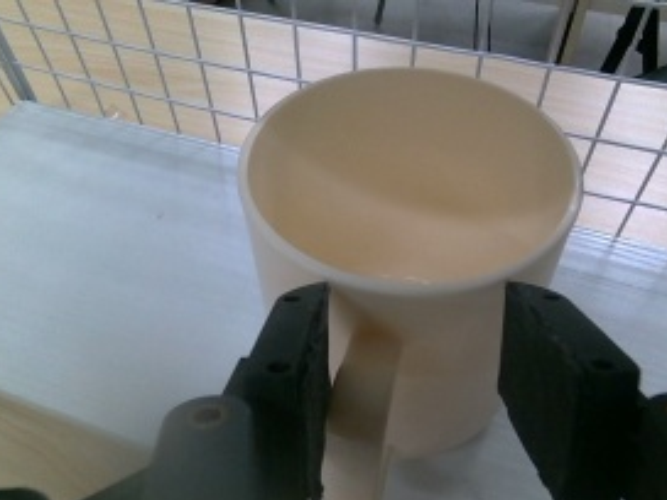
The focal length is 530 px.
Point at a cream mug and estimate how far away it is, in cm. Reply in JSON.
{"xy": [383, 165], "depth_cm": 17.7}
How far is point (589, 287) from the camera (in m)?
0.220
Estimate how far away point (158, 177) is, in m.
0.267
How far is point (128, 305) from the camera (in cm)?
21.5
